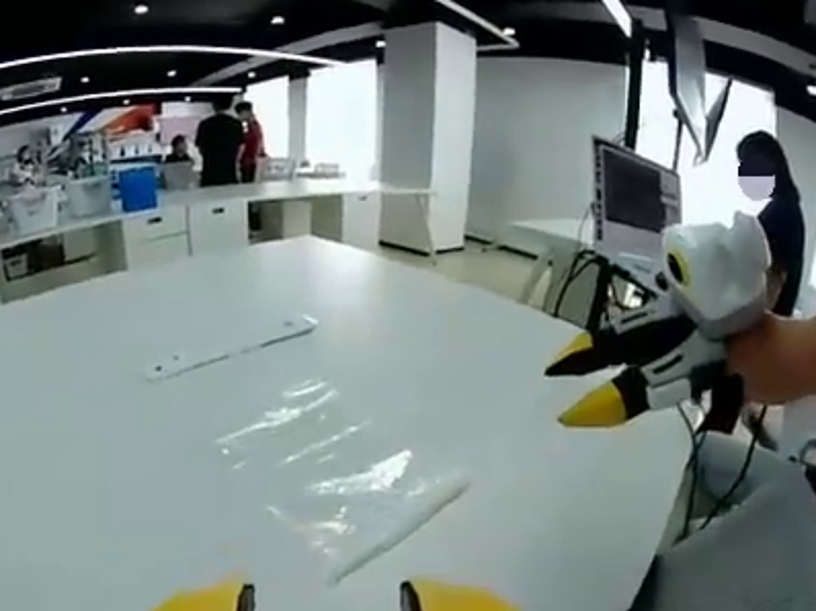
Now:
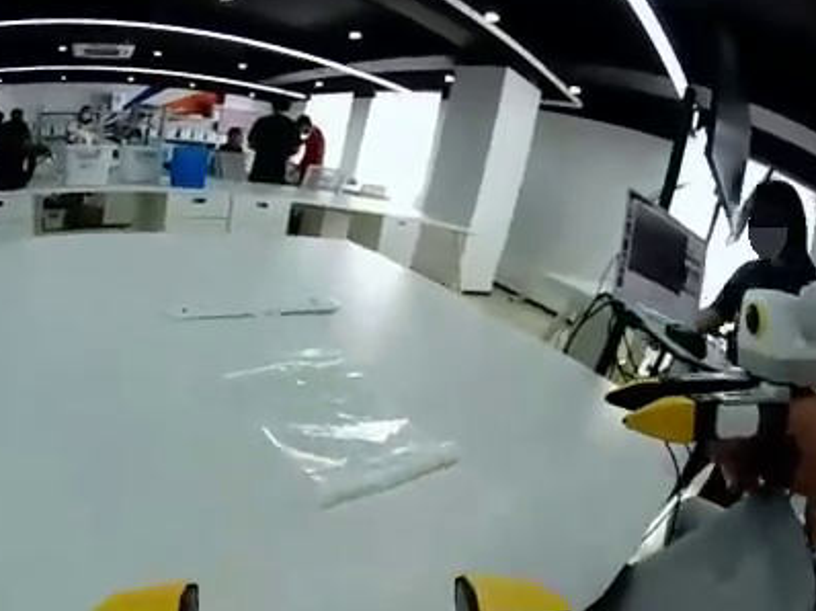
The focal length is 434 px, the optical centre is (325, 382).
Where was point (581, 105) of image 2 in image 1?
[517, 45]
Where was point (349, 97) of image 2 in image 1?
[285, 81]
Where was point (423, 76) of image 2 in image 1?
[354, 47]
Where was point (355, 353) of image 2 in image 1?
[343, 380]
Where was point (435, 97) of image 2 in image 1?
[370, 64]
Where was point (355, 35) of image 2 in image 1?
[278, 20]
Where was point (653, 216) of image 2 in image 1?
[621, 159]
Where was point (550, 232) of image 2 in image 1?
[512, 177]
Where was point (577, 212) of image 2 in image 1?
[534, 152]
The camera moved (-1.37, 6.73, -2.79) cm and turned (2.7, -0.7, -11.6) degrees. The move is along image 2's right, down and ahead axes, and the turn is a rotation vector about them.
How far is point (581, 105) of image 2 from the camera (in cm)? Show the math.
In image 1: (517, 45)
Lens distortion: too large to triangulate
Depth by eye ≈ 350.8 cm
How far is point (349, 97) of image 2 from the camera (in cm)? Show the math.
In image 1: (285, 81)
Lens distortion: too large to triangulate
Depth by eye ≈ 560.7 cm
